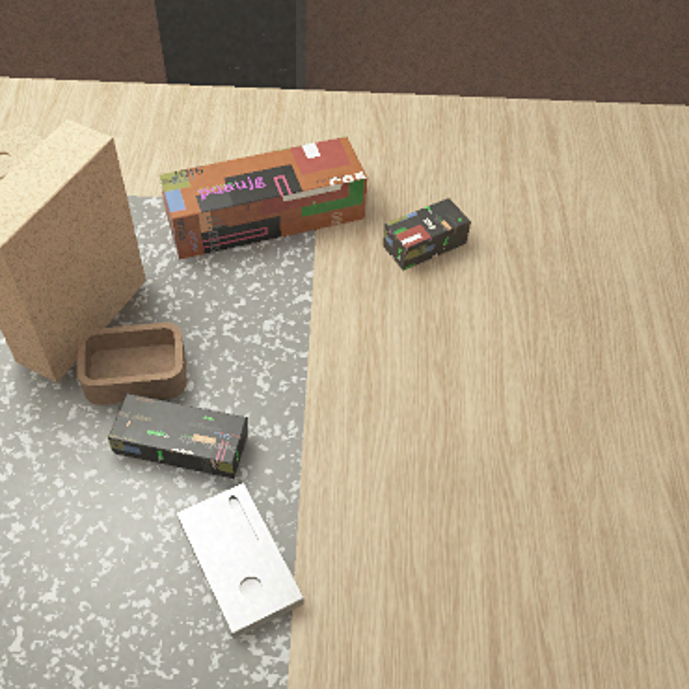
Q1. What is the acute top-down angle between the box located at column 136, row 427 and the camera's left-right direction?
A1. 11 deg.

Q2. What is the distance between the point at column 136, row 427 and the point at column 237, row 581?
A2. 13.1 cm.

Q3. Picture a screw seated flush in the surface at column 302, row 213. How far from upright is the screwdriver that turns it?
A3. 90 deg.

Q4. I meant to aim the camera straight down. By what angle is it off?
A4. 37 deg.

